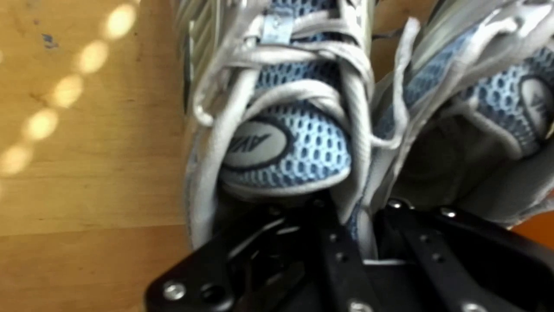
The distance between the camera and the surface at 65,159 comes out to 21.2 cm.
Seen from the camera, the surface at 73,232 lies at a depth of 22.6 cm.
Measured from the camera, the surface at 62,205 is 22.0 cm away.
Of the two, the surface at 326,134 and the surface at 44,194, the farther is the surface at 44,194.
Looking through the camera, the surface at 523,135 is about 11.7 cm away.
